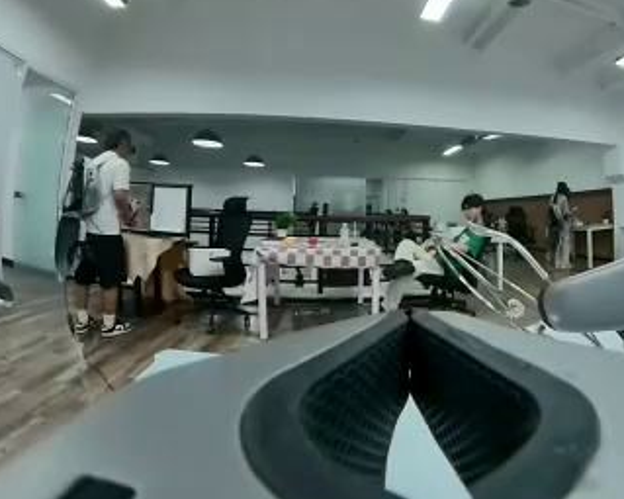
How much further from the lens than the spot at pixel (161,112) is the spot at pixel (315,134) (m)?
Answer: 1.70 m.
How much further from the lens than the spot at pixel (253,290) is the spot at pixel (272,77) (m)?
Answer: 0.76 m.
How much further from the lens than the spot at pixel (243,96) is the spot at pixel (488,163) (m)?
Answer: 1.24 m.
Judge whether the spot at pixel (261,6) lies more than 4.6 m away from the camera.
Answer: No.
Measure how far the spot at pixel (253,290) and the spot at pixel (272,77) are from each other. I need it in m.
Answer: 2.41 m.
